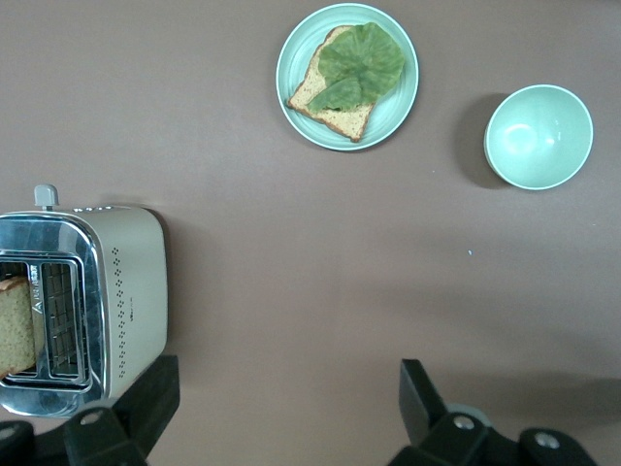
Is the silver toaster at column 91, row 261 positioned to the left or right of the gripper in this frame?

Left!

vertical offset, wrist-cam image, gripper line to the silver toaster

Around 0.011 m up, I think.

